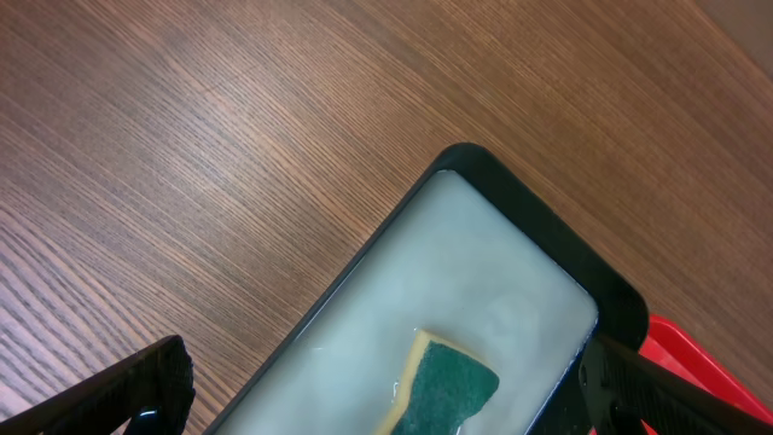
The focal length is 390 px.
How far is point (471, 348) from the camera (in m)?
0.277
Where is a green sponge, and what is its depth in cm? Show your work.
Pixel: (449, 384)
Edges: (400, 382), (475, 413)
Size in the image = √((475 − 400)² + (413 − 382)²) = 81 px
Actual size ≈ 5.0 cm
Distance = focal length × actual size ÷ size in the image = 390 × 5.0 ÷ 81 = 24.1 cm
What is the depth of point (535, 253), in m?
0.296
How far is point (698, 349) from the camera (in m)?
0.296
